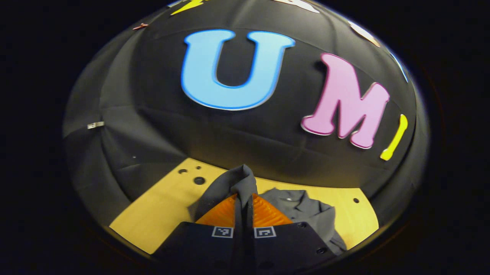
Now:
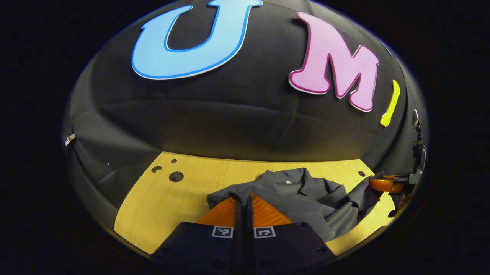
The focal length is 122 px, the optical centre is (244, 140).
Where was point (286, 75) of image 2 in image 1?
[299, 119]
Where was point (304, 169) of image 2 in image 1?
[304, 191]
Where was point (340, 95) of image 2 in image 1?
[341, 136]
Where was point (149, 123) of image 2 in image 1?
[185, 134]
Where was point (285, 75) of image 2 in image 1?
[299, 119]
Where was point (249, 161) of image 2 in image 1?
[260, 178]
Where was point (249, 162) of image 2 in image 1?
[260, 180]
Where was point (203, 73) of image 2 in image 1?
[240, 110]
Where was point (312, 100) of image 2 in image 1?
[318, 139]
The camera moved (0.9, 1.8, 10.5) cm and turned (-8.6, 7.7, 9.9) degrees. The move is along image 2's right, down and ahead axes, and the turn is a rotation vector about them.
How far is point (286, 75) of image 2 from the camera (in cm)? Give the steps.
Match in image 1: (299, 119)
Lens distortion: too large to triangulate
Depth by eye ≈ 21.8 cm
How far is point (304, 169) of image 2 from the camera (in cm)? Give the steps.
Match in image 1: (304, 191)
Lens distortion: too large to triangulate
Depth by eye ≈ 40.4 cm
